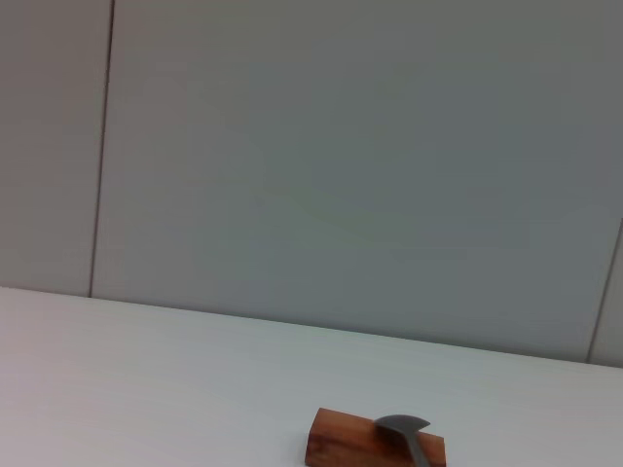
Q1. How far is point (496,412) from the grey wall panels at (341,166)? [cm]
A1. Around 20 cm, point to point.

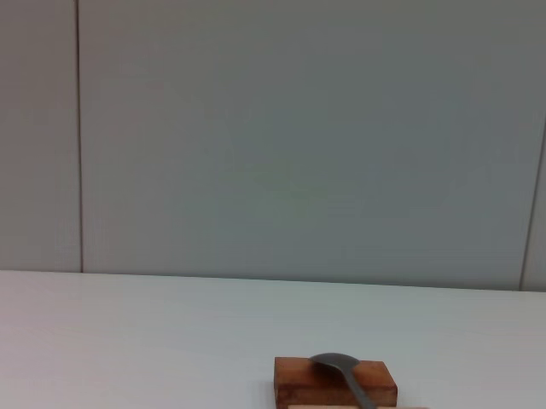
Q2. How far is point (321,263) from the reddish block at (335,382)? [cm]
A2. Around 21 cm, point to point.

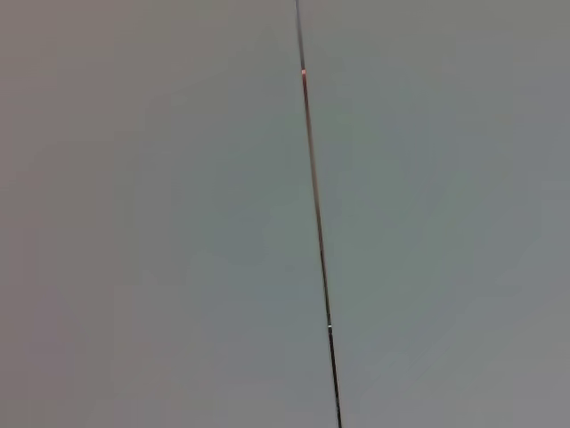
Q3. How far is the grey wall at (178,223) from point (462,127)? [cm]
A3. Around 21 cm, point to point.

